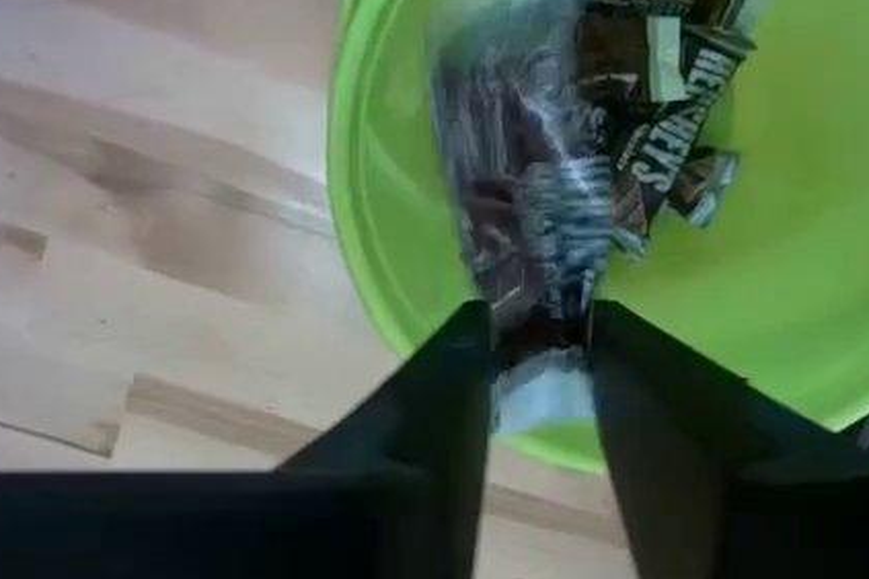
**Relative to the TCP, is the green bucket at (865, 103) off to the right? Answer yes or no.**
Yes.

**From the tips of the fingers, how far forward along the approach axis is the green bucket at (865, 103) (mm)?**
82 millimeters.

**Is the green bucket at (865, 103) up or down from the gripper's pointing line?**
Up.

